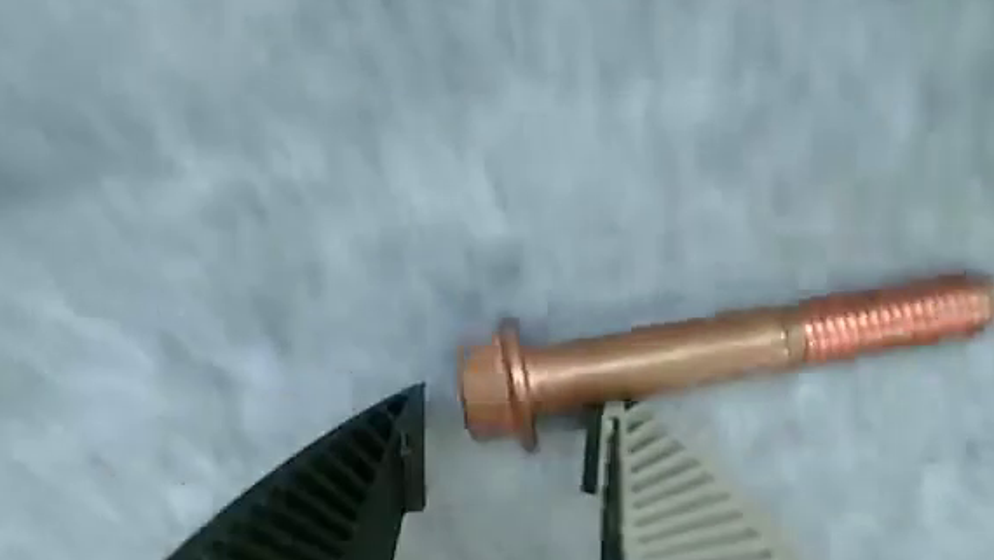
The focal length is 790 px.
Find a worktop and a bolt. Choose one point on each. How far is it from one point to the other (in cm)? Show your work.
Worktop: at (257, 133), depth ≈ 10.6 cm
Bolt: at (728, 349), depth ≈ 11.5 cm
Difference across the image ≈ 7.2 cm
Depth difference = 11.5 − 10.6 = 0.9 cm
Distance = √(difference across the image² + depth difference²) = √(7.2² + 0.9²) = 7.3 cm
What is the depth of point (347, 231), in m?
0.11
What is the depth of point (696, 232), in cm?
11.2
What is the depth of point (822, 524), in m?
0.13
